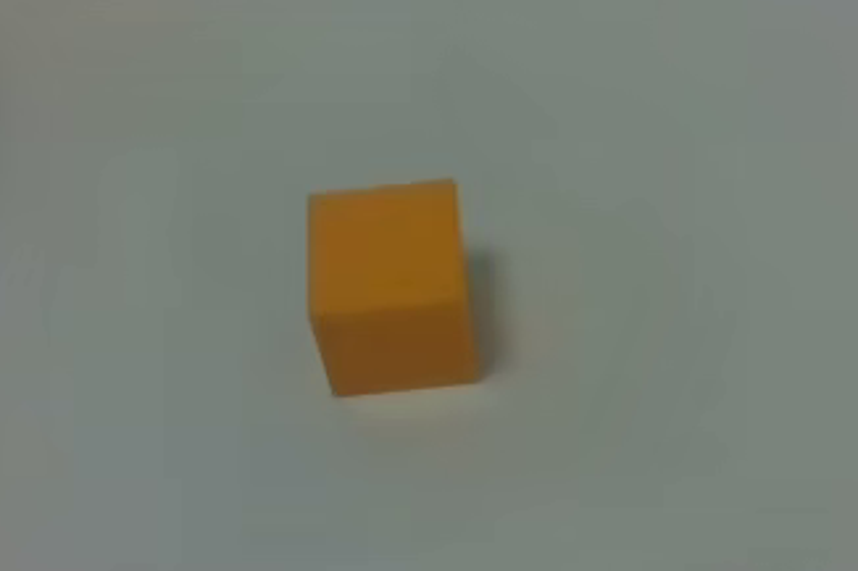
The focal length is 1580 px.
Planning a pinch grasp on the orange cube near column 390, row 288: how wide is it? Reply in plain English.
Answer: The width of the orange cube near column 390, row 288 is 40 mm.
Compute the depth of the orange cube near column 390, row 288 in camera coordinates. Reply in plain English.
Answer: From the viewpoint of this photo, the orange cube near column 390, row 288 is 390 mm away.
